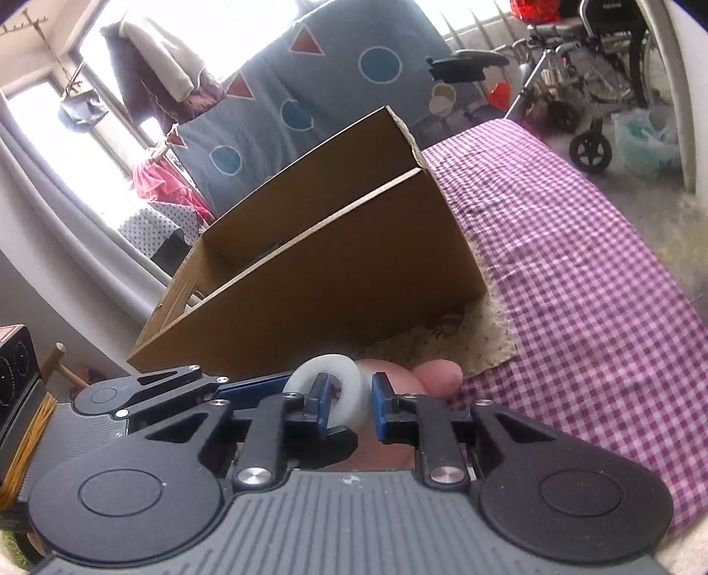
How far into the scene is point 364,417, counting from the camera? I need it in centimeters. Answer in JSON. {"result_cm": 12.1}
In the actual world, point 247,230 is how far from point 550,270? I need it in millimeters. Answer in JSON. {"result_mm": 450}
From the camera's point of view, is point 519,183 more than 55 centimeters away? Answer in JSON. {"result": false}
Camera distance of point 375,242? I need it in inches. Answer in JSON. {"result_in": 8.5}
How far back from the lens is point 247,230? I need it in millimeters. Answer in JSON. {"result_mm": 518}
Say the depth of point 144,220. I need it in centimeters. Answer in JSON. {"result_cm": 137.3}
